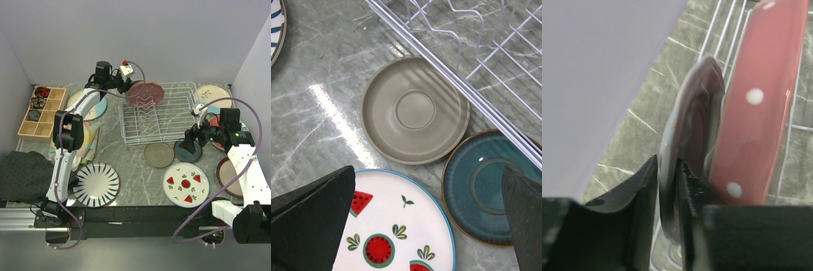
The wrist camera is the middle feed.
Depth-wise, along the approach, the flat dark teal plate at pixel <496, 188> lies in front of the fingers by 3.0 inches.
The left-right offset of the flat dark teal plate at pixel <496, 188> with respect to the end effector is 3.1 inches to the right.
